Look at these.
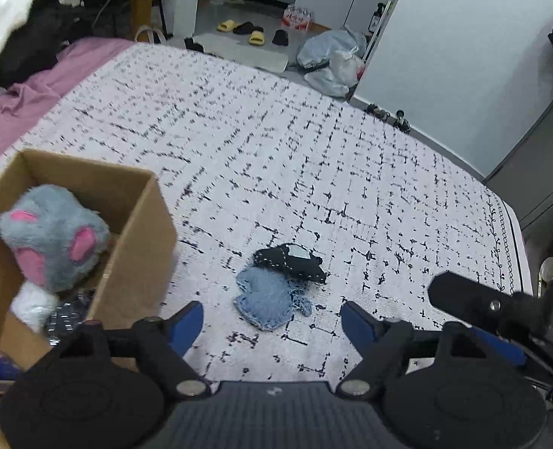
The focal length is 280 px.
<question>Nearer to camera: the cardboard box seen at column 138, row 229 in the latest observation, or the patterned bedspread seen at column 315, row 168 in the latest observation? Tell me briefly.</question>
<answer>The cardboard box, by the look of it.</answer>
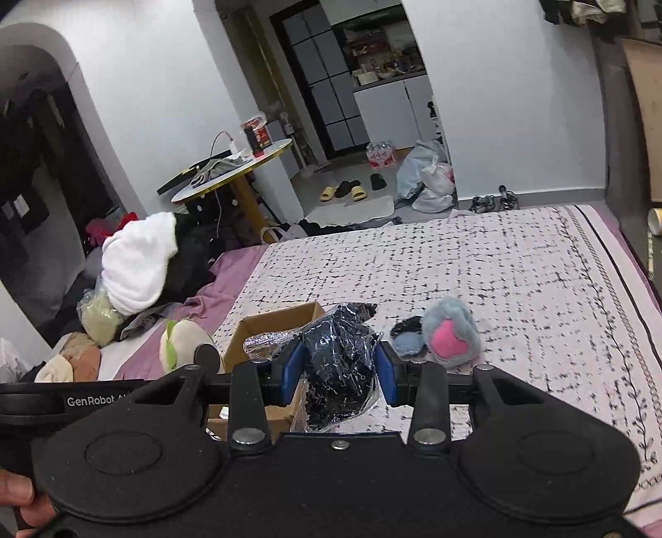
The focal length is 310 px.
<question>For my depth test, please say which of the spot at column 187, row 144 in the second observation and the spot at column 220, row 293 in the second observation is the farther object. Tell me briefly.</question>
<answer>The more distant is the spot at column 187, row 144 in the second observation.</answer>
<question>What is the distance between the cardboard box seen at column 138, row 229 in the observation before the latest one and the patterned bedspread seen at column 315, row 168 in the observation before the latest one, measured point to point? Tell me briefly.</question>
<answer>That's roughly 25.9 cm.</answer>
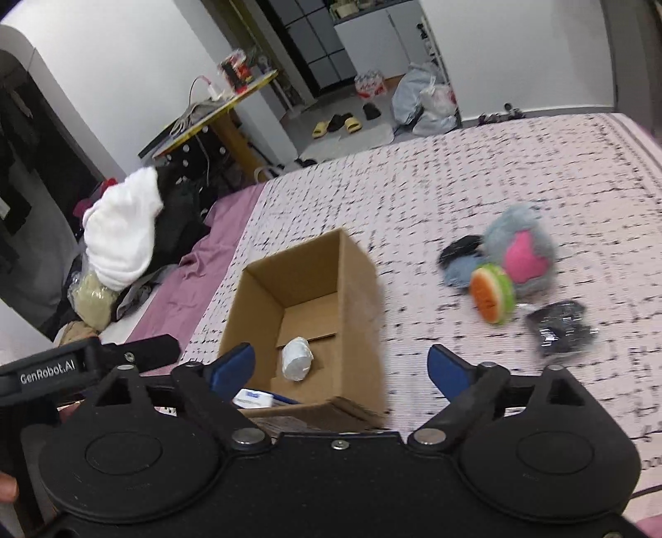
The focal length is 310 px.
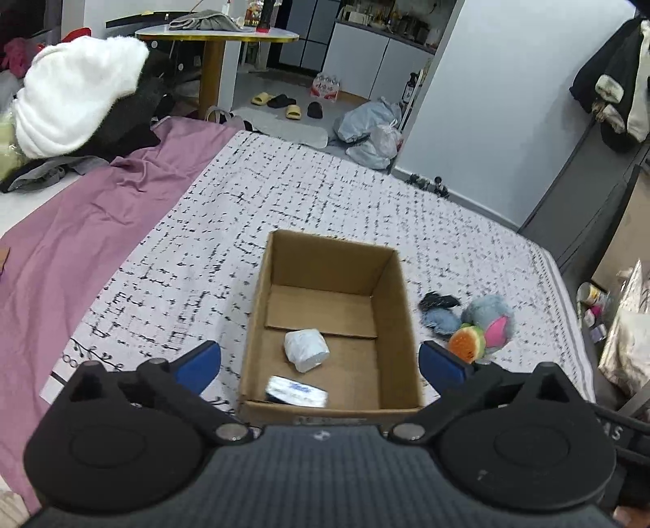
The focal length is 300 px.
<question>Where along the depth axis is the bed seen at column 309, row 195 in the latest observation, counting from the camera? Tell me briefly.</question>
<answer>Maybe 57.5 cm.</answer>
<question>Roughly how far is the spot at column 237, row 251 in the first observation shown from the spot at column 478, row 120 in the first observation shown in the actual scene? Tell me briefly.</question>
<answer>About 147.3 cm.</answer>
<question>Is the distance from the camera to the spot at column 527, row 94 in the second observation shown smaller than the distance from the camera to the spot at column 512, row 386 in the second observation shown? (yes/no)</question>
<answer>No</answer>
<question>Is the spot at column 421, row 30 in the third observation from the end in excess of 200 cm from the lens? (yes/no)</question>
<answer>No</answer>
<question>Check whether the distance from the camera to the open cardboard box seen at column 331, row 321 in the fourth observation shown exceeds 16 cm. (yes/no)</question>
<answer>Yes</answer>
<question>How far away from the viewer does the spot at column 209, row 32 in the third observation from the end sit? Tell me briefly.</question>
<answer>135.4 cm, roughly.</answer>
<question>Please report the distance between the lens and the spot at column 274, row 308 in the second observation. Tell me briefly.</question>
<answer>Around 67.3 cm.</answer>
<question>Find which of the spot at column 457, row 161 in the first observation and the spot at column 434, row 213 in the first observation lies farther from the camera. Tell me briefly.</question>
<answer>That's the spot at column 457, row 161 in the first observation.</answer>
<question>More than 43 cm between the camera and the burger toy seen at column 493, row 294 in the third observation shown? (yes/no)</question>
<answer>No</answer>
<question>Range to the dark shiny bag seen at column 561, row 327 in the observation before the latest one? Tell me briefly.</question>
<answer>About 22.9 cm.</answer>
